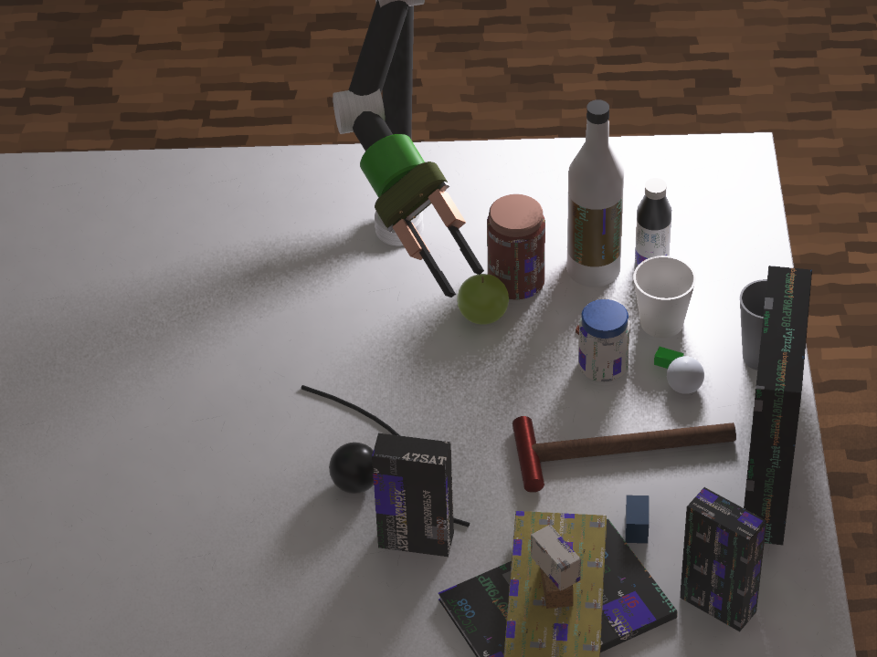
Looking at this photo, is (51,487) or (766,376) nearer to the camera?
(766,376)

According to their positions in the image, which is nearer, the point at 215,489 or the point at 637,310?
the point at 215,489

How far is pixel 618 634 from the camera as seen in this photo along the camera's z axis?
9.748 feet

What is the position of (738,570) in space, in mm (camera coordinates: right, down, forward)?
(360, 291, 2907)

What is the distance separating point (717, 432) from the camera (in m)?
3.181

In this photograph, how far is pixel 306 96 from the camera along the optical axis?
4797 millimetres

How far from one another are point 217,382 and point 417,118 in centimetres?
154.7

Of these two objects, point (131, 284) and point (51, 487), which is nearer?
point (51, 487)

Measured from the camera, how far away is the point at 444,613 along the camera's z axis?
3.017 metres

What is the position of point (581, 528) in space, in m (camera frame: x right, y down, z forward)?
(0.180, 0.252, 3.047)

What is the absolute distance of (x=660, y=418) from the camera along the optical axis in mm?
3232

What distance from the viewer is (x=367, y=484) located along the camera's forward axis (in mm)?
3123

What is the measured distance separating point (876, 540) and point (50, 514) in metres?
1.489

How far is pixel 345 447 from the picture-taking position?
3.126 metres

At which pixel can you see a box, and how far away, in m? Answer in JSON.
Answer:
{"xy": [722, 558], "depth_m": 2.914}

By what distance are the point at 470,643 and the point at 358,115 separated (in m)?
0.675

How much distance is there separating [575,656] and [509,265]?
0.646 meters

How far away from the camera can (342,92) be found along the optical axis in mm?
3064
